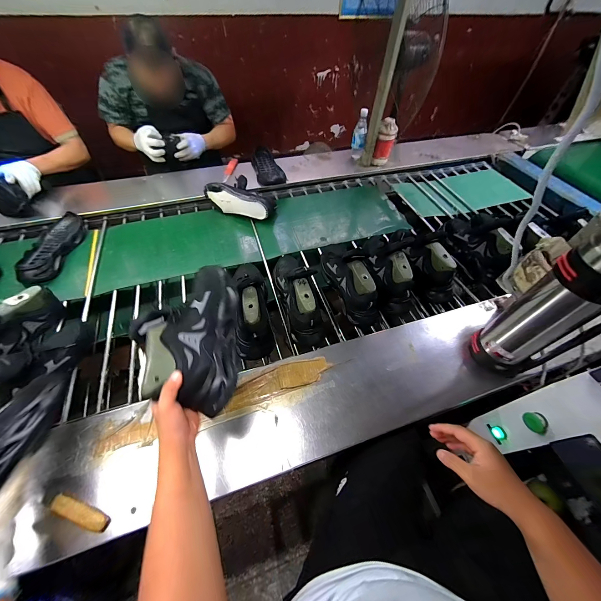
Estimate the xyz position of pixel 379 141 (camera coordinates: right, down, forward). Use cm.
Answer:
(37.3, -75.4, 125.2)

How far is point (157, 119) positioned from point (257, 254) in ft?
3.12

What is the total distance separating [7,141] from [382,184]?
1668 mm

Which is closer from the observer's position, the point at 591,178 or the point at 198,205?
the point at 198,205

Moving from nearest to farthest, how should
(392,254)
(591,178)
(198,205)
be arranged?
(392,254) → (198,205) → (591,178)

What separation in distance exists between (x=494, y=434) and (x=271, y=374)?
0.59m

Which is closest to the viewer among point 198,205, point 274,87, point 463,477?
point 463,477

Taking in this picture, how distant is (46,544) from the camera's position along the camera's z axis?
489mm

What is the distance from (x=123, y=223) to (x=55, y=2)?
1.38m

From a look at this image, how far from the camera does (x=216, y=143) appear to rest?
54.05 inches

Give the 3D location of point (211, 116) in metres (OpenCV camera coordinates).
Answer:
(-0.456, -0.938, 1.342)

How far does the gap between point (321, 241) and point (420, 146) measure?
98.3 centimetres

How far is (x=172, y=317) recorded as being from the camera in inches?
19.02

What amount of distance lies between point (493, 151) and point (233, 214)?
1566 mm

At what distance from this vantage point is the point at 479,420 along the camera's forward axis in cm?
71.6

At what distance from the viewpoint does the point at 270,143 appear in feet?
7.96

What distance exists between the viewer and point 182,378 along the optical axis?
0.44 m

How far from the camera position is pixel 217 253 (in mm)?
974

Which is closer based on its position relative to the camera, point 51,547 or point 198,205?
point 51,547

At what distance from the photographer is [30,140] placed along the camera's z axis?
114.5 cm

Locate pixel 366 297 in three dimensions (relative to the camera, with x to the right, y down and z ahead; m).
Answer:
(0.184, -0.008, 0.731)

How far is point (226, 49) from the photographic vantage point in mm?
1887

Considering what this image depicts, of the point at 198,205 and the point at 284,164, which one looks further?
the point at 284,164
